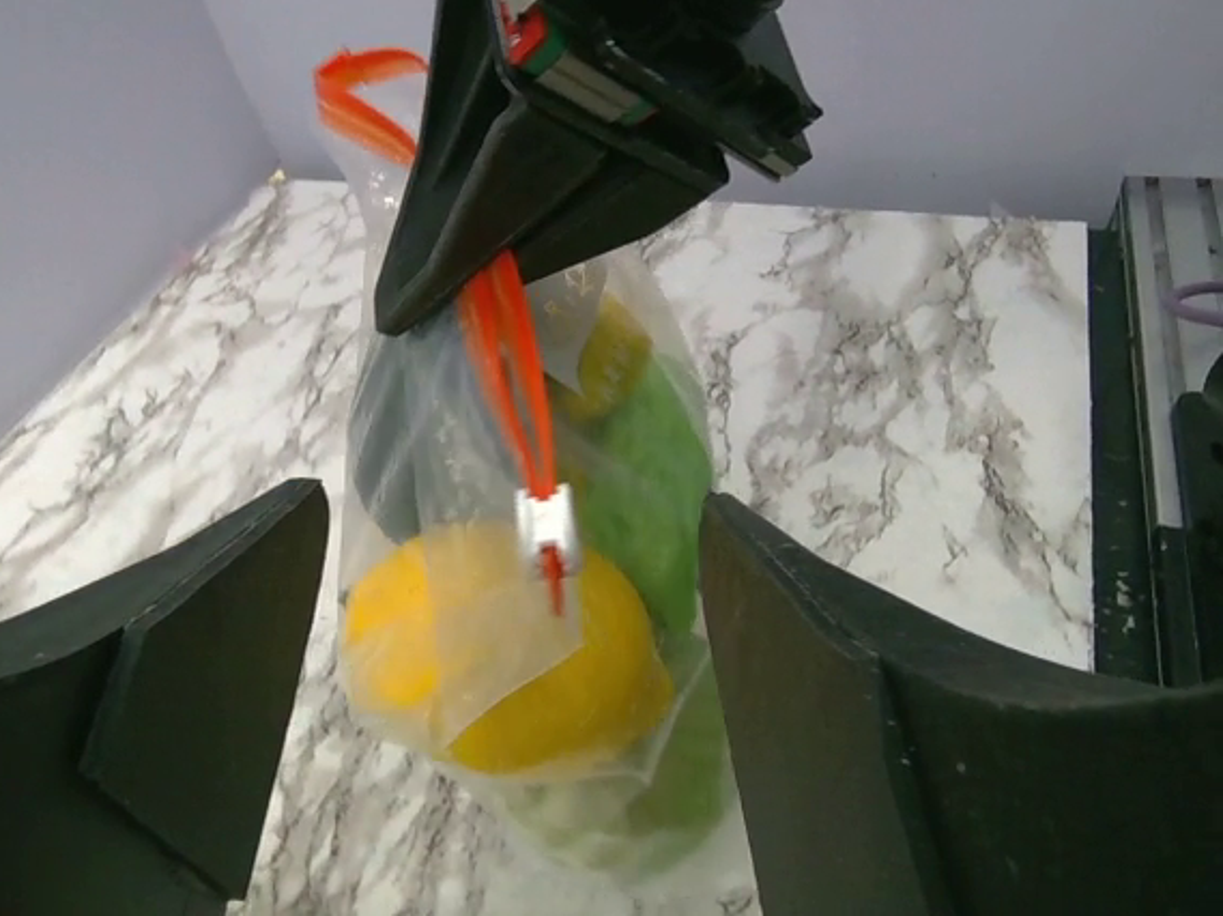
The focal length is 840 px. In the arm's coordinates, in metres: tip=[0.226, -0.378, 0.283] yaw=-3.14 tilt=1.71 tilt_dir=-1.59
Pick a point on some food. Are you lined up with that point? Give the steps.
Food: at (585, 710)
Going straight down, the gripper lands at: (576, 711)
Offset right in the picture ≈ 0.002 m
Offset up in the picture ≈ 0.002 m
Picture right, in the arm's axes = (cos(yaw), sin(yaw)) = (cos(-3.14), sin(-3.14)) = (-1.000, -0.002)
Picture up, in the arm's axes = (-sin(yaw), cos(yaw)) = (0.002, -1.000)
Move = offset right × picture right + offset up × picture up = 0.002 × (-1.000, -0.002) + 0.002 × (0.002, -1.000) = (-0.002, -0.002) m
Target = tip + move = (0.226, -0.378) + (-0.002, -0.002) = (0.224, -0.380) m
Length of the move = √((-0.002)² + (-0.002)²) = 0.003 m
Lined up (within 0.02 m)? 0.003 < 0.02, so yes
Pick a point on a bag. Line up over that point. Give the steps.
Bag: at (523, 641)
Going straight down, the gripper lands at: (576, 711)
Offset right in the picture ≈ -0.007 m
Offset up in the picture ≈ 0.005 m
Picture right, in the arm's axes = (cos(yaw), sin(yaw)) = (cos(-3.14), sin(-3.14)) = (-1.000, -0.002)
Picture up, in the arm's axes = (-sin(yaw), cos(yaw)) = (0.002, -1.000)
Move = offset right × picture right + offset up × picture up = -0.007 × (-1.000, -0.002) + 0.005 × (0.002, -1.000) = (0.007, -0.005) m
Target = tip + move = (0.226, -0.378) + (0.007, -0.005) = (0.233, -0.383) m
Length of the move = √(0.007² + (-0.005)²) = 0.009 m
Lined up before moving (within 0.02 m)? 0.009 < 0.02, so yes
